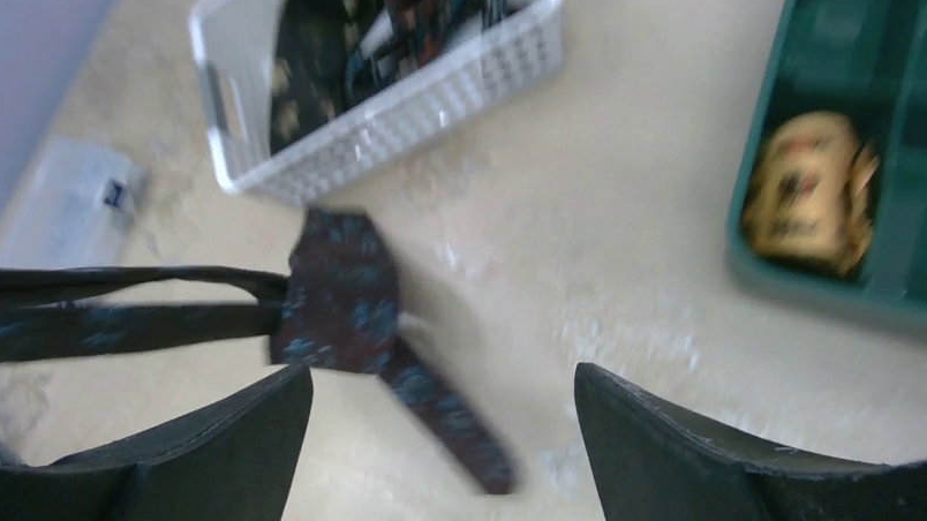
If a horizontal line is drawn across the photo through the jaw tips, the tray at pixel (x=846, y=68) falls above it.
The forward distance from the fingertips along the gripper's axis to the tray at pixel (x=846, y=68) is 0.229m.
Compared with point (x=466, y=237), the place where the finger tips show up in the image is lower.
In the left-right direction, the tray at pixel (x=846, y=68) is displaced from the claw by 0.264m right.
